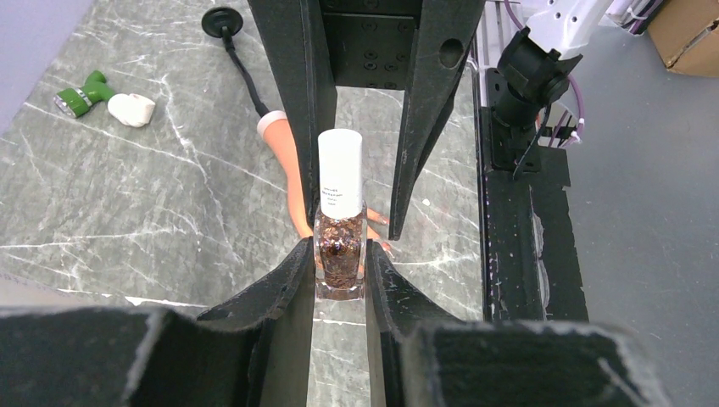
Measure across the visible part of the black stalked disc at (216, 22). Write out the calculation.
Actual size ≈ 6.4 cm
Edge pixels: (202, 22), (242, 22)
Apparent size = 242 - 202 = 40 px
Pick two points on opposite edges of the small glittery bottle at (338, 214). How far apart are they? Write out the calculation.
Actual size ≈ 1.9 cm
Edge pixels: (316, 214), (365, 214)
Apparent size = 365 - 316 = 49 px
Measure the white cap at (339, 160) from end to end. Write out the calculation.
Actual size ≈ 3.4 cm
Edge pixels: (339, 129), (341, 218)
Apparent size = √((341 - 339)² + (218 - 129)²) = 89 px
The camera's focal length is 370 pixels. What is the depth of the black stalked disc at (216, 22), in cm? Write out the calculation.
Distance = focal length × actual size / apparent size = 370 × 6.4 / 40 = 59.2 cm
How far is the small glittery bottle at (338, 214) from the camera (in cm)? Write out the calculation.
Distance = focal length × actual size / apparent size = 370 × 1.9 / 49 = 14.3 cm
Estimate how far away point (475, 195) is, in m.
0.515
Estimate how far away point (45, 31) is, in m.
0.590
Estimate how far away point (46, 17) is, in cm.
59.0
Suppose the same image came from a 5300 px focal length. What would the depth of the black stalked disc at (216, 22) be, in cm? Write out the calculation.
Distance = focal length × actual size / apparent size = 5300 × 6.4 / 40 = 848.0 cm
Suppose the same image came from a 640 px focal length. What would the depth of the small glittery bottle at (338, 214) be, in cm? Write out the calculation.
Distance = focal length × actual size / apparent size = 640 × 1.9 / 49 = 24.8 cm
